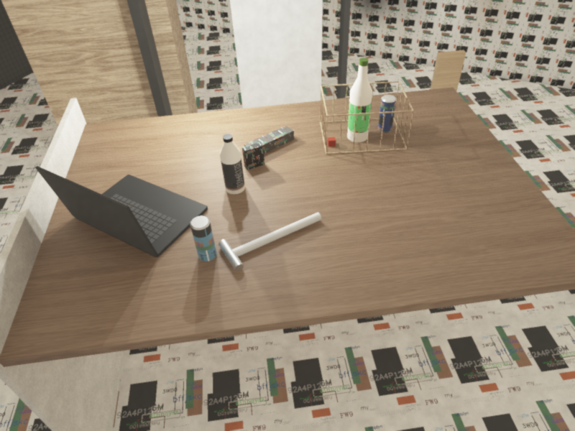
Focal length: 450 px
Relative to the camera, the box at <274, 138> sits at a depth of 1.6 metres.
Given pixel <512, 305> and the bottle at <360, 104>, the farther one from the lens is pixel <512, 305>.
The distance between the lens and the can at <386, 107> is 1.6 metres.
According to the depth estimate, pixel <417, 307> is 1.1 metres from the camera.
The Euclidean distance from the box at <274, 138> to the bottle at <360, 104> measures 0.3 metres.
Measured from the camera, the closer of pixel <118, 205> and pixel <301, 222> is pixel <118, 205>.
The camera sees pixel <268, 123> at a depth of 1.8 metres.
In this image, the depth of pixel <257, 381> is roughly 1.9 metres.
